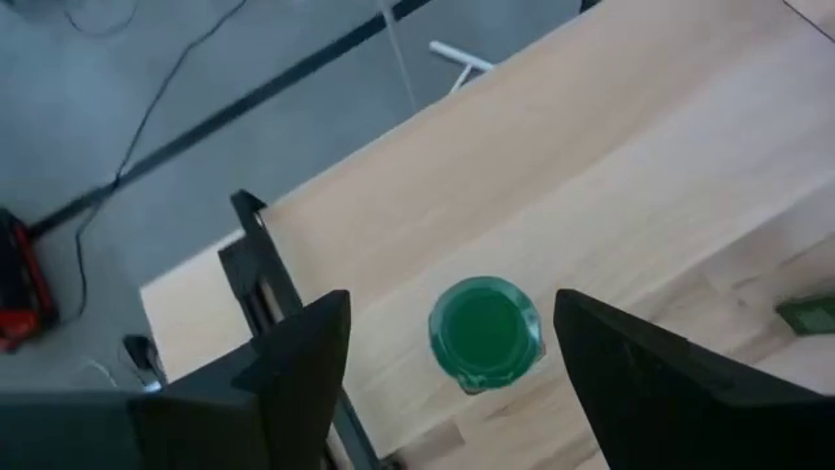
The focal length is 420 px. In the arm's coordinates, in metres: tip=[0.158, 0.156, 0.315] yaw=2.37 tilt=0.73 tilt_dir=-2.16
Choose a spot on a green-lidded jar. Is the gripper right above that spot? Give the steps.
Green-lidded jar: at (483, 332)
Where the gripper would land: (472, 341)
Error right in the picture ≈ 0.004 m
Error up in the picture ≈ 0.004 m
Picture right, in the arm's axes = (cos(yaw), sin(yaw)) = (cos(2.37), sin(2.37)) = (-0.717, 0.697)
Picture up, in the arm's axes = (-sin(yaw), cos(yaw)) = (-0.697, -0.717)
Move = error right × picture right + error up × picture up = 0.004 × (-0.717, 0.697) + 0.004 × (-0.697, -0.717) = (-0.006, 0.000) m
Goal = tip + move = (0.158, 0.156) + (-0.006, 0.000) = (0.152, 0.156) m
Length of the move = √((-0.006)² + 0.000²) = 0.006 m
Lined up (within 0.02 m)? 0.006 < 0.02, so yes
